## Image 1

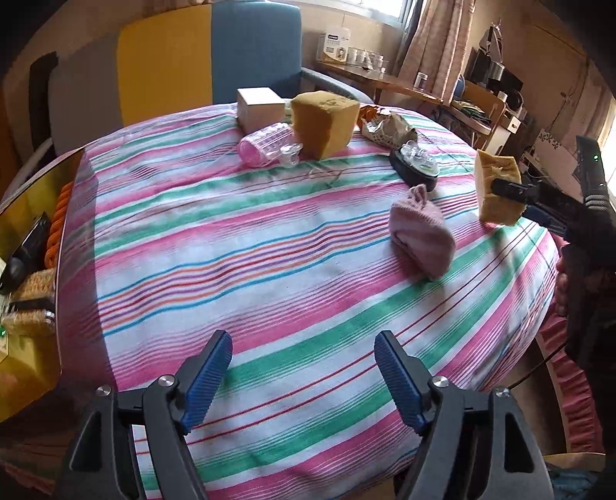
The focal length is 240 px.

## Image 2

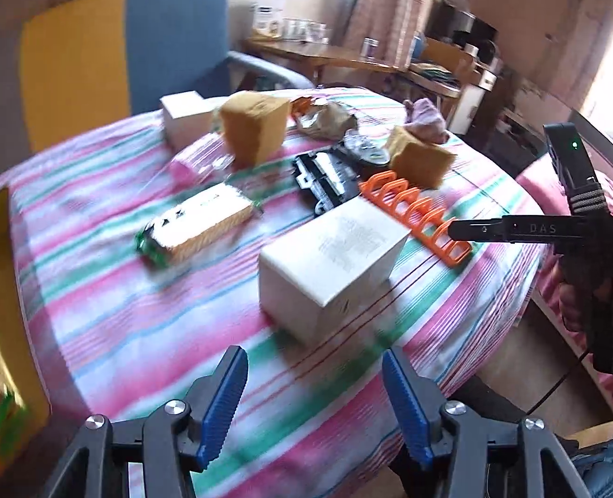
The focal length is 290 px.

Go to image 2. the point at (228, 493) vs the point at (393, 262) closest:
point at (228, 493)
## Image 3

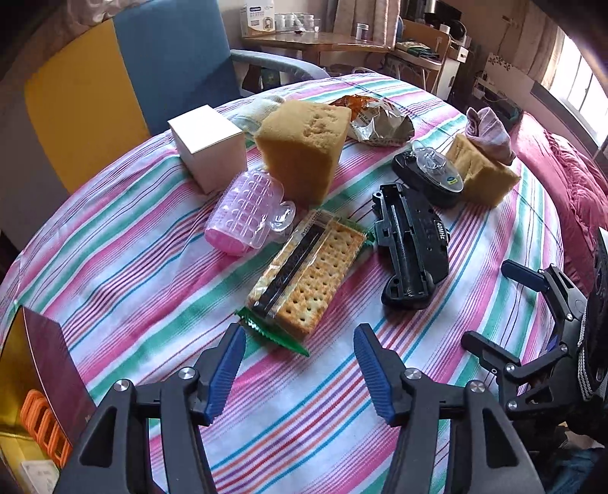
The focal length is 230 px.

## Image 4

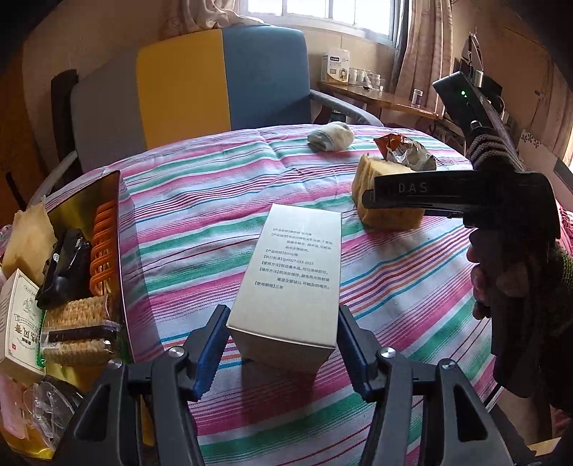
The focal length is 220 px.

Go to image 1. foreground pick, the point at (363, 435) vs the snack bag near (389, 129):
point at (363, 435)
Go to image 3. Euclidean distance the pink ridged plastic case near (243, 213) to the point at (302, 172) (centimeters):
5.3
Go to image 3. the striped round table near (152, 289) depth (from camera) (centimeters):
15.8
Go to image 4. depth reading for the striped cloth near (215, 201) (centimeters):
23.3
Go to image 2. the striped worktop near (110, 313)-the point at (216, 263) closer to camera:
striped worktop near (110, 313)
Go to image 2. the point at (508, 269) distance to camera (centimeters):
26.8
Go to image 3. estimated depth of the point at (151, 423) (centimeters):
11.0
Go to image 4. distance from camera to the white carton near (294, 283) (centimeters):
10.4
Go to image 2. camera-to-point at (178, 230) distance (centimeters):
20.7
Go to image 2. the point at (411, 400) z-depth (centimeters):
7.7
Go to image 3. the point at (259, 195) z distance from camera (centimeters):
16.8
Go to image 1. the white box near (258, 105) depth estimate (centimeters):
23.9
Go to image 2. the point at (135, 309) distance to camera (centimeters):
17.1
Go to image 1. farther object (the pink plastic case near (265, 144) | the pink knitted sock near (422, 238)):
pink plastic case
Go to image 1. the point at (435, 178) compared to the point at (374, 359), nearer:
point at (374, 359)
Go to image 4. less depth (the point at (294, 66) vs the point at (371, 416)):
point at (371, 416)
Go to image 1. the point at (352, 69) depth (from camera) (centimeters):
81.5
